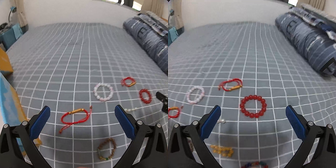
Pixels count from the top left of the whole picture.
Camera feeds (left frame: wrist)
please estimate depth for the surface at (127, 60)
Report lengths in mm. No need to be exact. 414 millimeters
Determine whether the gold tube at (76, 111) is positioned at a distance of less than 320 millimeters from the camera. yes
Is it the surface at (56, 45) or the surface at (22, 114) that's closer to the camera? the surface at (22, 114)
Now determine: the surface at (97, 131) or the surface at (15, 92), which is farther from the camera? the surface at (15, 92)
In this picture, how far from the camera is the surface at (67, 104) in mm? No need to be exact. 226 millimeters
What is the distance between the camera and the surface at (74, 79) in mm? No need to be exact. 290 millimeters
